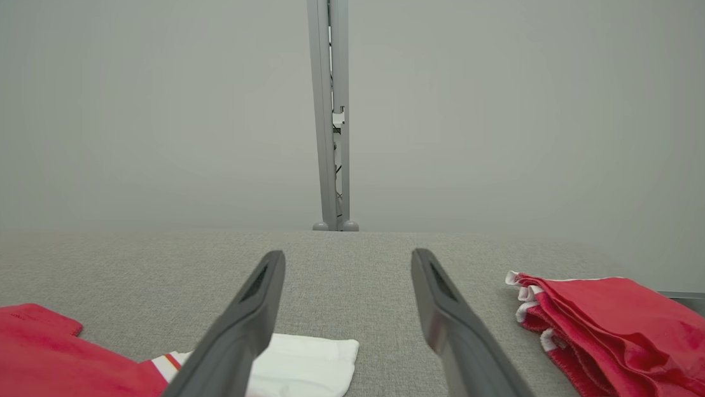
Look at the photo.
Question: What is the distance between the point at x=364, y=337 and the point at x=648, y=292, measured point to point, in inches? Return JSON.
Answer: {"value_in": 10.6}

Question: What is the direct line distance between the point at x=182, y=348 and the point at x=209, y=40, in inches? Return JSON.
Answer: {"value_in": 23.1}

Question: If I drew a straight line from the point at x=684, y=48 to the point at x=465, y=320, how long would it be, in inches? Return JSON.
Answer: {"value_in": 31.9}

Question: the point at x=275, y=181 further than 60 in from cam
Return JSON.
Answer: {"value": false}

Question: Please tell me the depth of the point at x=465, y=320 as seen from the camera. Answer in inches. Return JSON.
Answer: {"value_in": 2.9}

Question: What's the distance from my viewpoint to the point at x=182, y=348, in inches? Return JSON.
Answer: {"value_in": 9.6}

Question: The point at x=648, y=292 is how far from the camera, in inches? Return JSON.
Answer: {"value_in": 11.2}

